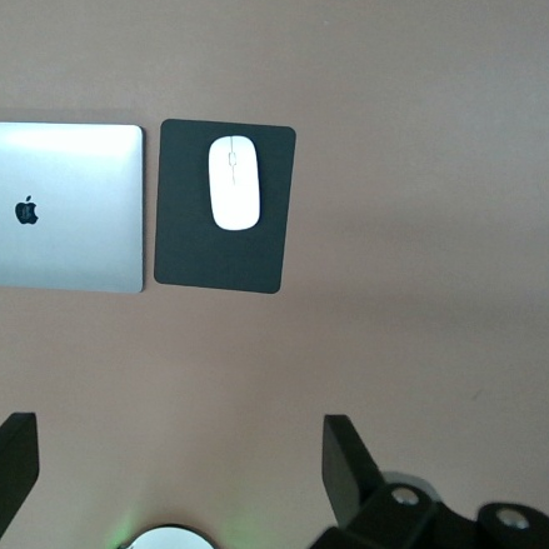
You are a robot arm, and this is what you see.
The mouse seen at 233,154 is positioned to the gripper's right.
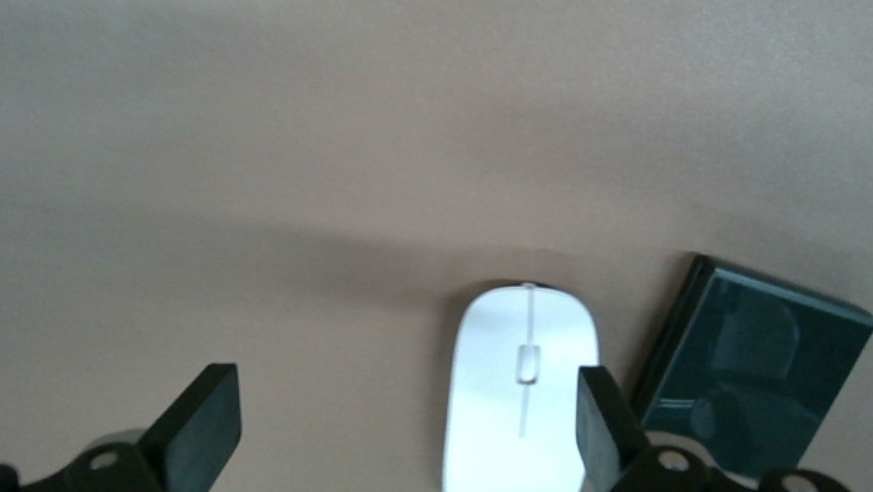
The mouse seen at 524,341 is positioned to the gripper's right.
